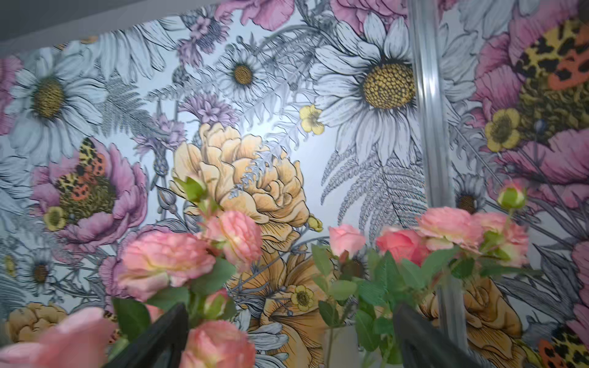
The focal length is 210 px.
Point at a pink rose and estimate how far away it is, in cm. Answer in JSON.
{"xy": [164, 259], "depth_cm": 16.9}
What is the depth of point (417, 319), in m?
0.077
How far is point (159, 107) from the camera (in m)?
0.491
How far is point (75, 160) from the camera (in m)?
0.505
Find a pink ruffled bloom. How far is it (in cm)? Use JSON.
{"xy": [403, 243], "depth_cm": 28.9}
